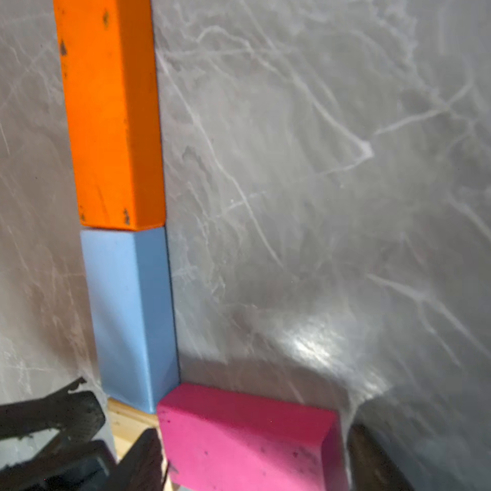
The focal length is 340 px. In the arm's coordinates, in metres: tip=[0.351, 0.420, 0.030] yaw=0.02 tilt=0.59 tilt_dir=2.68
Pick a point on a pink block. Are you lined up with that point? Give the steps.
Pink block: at (254, 451)
Going straight down, the gripper lands at: (259, 446)
Gap right in the image ≈ -0.002 m
Gap up in the image ≈ -0.002 m
Image right, in the arm's axes = (cos(yaw), sin(yaw)) = (cos(0.02), sin(0.02)) = (1.000, 0.020)
Image up, in the arm's axes = (-sin(yaw), cos(yaw)) = (-0.020, 1.000)
Move = gap right * image right + gap up * image up = -0.002 * (1.000, 0.020) + (-0.002) * (-0.020, 1.000) = (-0.002, -0.002) m
New position = tip + move = (0.351, 0.420) + (-0.002, -0.002) = (0.349, 0.418) m
Distance to move = sqrt((-0.002)^2 + (-0.002)^2) = 0.003 m
Lined up (within 0.02 m)? 0.003 < 0.02, so yes
